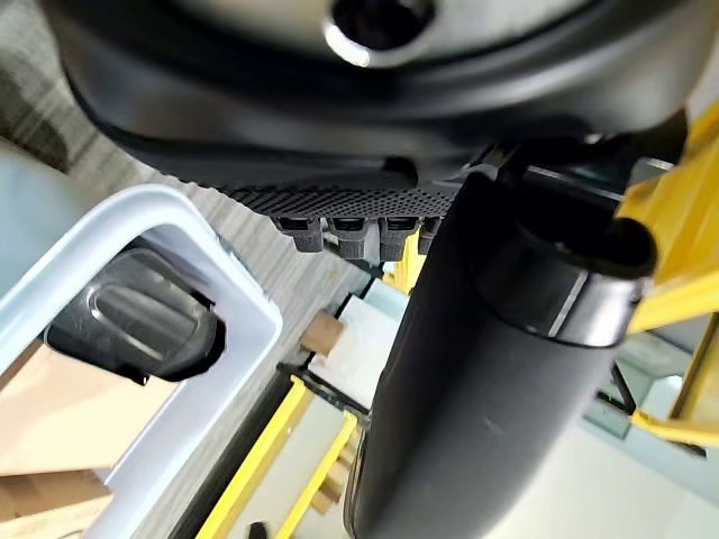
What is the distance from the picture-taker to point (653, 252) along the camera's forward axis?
0.05 metres

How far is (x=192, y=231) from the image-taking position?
326mm

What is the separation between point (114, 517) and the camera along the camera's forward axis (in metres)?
0.50

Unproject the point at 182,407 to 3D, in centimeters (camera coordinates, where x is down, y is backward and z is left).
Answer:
(20.1, -54.7, 31.1)

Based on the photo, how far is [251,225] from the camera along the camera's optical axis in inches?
42.20

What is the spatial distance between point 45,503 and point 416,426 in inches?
23.30

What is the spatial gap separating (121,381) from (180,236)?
0.25 metres

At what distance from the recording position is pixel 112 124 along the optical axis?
54 mm

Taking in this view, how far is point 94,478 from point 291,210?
638mm

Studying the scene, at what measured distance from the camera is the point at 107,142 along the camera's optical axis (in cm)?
63.1

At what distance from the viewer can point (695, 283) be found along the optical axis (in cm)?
37.6

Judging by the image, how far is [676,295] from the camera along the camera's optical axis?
15.82 inches

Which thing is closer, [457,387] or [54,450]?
[457,387]

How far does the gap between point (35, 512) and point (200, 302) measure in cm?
30.6

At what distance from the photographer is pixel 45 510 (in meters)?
0.40

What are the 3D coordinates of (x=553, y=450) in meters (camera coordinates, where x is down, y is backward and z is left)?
(0.031, -0.063, -0.033)

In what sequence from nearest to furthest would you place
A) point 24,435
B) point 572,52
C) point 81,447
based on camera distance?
point 572,52 → point 24,435 → point 81,447

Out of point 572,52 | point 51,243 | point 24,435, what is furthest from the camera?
point 24,435

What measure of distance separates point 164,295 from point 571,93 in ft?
1.50

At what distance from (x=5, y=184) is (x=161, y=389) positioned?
13.06 inches

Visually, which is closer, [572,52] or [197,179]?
[572,52]

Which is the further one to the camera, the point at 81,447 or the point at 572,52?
the point at 81,447

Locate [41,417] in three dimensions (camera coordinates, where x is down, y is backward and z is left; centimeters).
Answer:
(15.0, -37.0, 37.1)
